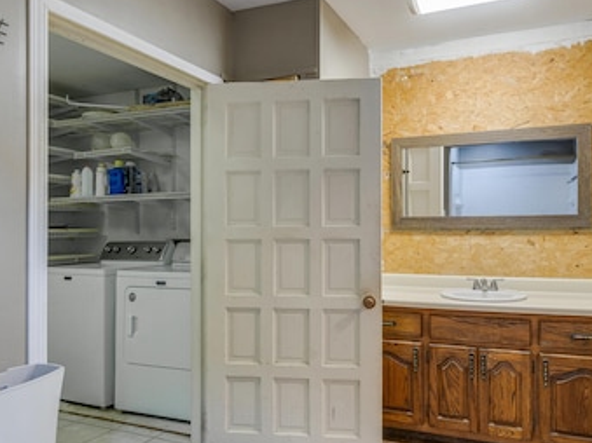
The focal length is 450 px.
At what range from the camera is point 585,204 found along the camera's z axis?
2.53m

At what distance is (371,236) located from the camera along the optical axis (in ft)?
7.24

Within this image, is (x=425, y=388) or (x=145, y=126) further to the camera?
(x=145, y=126)

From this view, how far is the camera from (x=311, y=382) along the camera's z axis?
229 centimetres

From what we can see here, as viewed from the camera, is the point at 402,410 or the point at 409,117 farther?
the point at 409,117

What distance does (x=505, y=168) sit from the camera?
9.03 feet

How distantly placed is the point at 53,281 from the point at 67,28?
6.42 ft

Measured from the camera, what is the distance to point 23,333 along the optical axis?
1626 mm

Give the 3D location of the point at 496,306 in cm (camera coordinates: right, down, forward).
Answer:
(105, 44, 224)

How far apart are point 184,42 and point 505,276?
2.26m

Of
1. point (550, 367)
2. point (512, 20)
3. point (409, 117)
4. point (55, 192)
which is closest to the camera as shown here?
point (550, 367)

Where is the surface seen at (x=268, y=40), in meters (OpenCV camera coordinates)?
(-0.13, -0.99, 2.58)

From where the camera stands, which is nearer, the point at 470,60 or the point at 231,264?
the point at 231,264

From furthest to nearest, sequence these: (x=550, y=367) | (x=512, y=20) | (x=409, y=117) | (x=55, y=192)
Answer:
1. (x=55, y=192)
2. (x=409, y=117)
3. (x=512, y=20)
4. (x=550, y=367)

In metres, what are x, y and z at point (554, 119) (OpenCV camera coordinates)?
(1.59, -0.63, 2.65)

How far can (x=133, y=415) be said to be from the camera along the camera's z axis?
9.93ft

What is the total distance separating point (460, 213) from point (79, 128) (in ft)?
9.51

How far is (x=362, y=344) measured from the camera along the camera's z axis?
7.27 feet

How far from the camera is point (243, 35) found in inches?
105

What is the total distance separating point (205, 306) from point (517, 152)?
2.08 metres

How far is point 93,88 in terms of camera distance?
3931mm

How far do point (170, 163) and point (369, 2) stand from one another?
1.91 metres

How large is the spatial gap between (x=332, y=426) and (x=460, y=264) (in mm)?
1319
